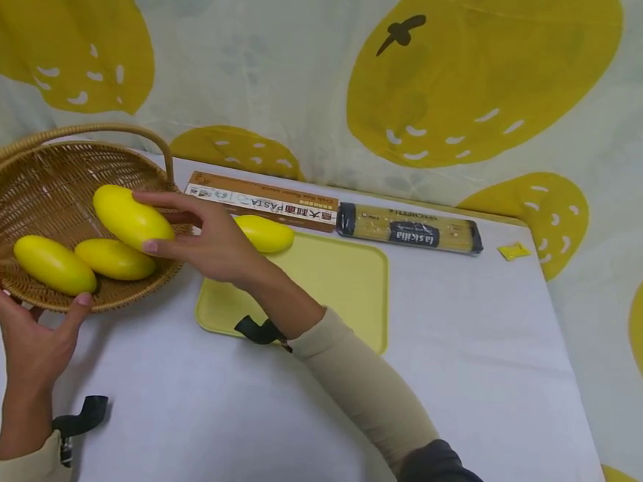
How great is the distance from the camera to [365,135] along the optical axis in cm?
59.1

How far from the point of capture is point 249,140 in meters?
0.611

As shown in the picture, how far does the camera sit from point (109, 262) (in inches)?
18.52

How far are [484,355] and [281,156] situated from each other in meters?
0.512

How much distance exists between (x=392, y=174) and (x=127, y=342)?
1.827ft

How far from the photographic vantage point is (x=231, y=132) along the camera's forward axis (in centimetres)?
59.0

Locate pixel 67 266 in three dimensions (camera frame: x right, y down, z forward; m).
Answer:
(-0.343, 0.039, 0.423)

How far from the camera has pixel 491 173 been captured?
2.193 feet

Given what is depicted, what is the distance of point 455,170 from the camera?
66.1 cm

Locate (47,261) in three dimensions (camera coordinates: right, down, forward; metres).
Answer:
(-0.365, 0.031, 0.413)

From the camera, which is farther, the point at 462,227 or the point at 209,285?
the point at 462,227

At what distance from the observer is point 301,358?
1.236ft

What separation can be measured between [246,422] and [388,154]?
518mm

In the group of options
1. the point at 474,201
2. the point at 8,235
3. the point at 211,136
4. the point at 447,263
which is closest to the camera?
the point at 8,235

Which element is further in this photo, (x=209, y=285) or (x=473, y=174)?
(x=473, y=174)

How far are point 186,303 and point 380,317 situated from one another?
31.3cm

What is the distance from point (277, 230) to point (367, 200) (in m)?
0.208

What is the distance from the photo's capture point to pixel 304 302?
364 mm

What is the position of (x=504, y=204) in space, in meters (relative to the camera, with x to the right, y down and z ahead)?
(0.361, -0.081, 0.743)

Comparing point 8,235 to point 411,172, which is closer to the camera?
point 8,235

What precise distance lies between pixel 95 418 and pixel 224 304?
223 millimetres

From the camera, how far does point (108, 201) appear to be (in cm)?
36.7

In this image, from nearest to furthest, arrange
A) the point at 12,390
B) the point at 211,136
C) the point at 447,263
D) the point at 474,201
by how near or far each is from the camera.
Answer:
the point at 12,390 → the point at 211,136 → the point at 447,263 → the point at 474,201
